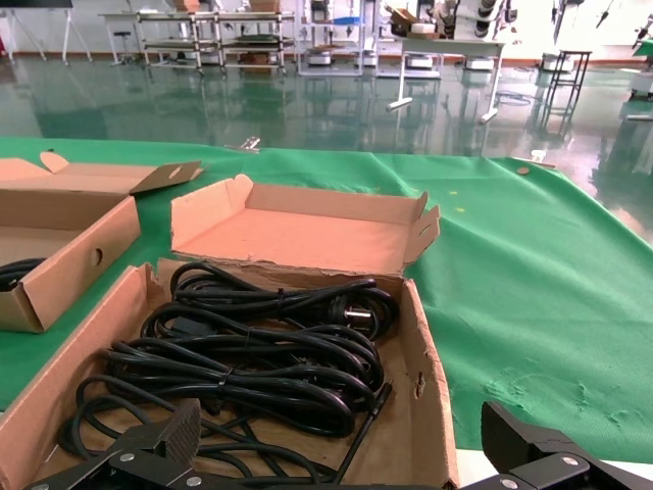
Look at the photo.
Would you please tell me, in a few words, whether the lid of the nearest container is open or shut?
It is open.

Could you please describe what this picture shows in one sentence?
Open cardboard boxes, the nearest holding bundled black cables, sit on a green-covered surface in a large room with tables and shelves in the background, with dark gripper jaws at the bottom edge.

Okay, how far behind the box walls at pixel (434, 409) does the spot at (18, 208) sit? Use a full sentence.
Seen from the camera, the spot at (18, 208) lies further off than the box walls at pixel (434, 409) by about 24.2 cm.

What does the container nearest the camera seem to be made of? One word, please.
Cardboard

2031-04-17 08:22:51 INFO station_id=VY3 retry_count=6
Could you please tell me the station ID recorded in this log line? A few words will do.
VY3

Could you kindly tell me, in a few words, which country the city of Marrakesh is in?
Morocco

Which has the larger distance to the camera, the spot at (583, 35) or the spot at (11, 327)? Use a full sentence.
Depth comparison of the spot at (583, 35) and the spot at (11, 327): the farther is the spot at (583, 35).

